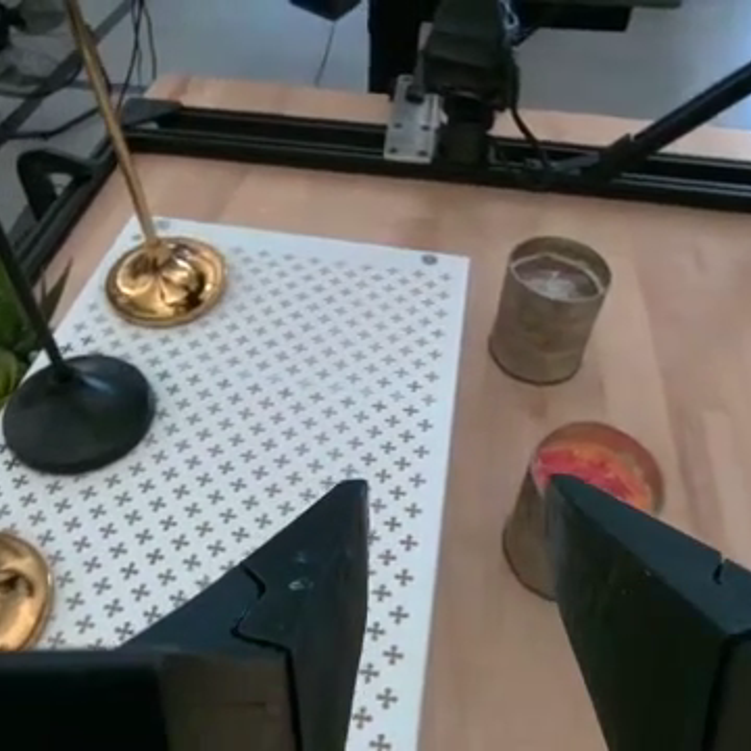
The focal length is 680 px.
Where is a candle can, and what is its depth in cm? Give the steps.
Location: (558, 272)
Edges: (526, 379), (568, 239)
Span in the image = √((568 - 526)² + (379 - 239)²) = 146 px
Physical span ≈ 11.2 cm
Distance from the camera = focal length · physical span / span in the image = 680 · 11.2 / 146 = 52.2 cm
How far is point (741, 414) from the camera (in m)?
0.526
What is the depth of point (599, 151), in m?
0.725
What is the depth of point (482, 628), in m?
0.404
